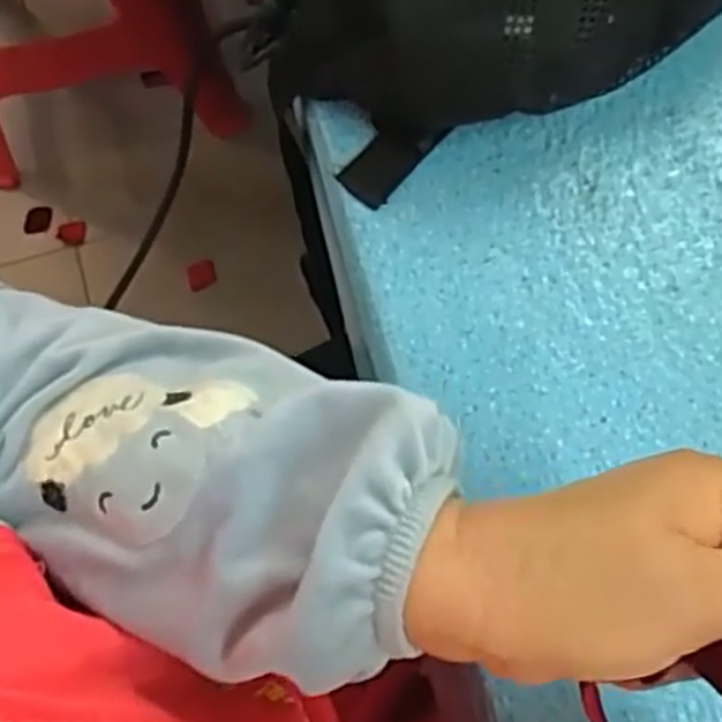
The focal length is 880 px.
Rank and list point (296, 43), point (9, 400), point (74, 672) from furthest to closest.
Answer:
point (296, 43), point (9, 400), point (74, 672)

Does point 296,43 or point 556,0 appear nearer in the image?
point 556,0

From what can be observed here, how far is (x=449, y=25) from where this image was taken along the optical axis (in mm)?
347

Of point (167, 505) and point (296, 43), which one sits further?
point (296, 43)

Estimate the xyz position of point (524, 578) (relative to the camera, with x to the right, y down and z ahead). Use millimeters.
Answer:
(45, 59, 236)

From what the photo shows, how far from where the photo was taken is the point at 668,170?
0.39 metres

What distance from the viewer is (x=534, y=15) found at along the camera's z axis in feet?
1.11

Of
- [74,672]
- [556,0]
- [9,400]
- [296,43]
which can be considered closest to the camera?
[74,672]

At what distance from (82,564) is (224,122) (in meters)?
1.03

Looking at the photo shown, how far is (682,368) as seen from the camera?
36.6 cm

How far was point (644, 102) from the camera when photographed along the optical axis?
0.40 m

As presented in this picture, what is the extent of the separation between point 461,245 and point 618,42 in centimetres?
10.7

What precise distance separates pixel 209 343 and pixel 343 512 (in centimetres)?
10.2

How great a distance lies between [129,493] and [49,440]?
0.04 m

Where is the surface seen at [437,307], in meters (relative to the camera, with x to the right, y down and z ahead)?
(0.034, -0.024, 0.382)

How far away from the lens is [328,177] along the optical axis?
1.325 ft

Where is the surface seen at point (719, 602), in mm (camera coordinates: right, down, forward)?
(95, 64, 226)

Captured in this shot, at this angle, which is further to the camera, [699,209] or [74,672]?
[699,209]

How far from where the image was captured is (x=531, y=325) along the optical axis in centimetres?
37.6

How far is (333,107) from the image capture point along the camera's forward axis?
1.352 feet

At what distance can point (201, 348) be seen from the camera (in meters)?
0.32

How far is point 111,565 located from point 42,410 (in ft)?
0.18

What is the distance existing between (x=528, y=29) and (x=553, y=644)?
23.4cm
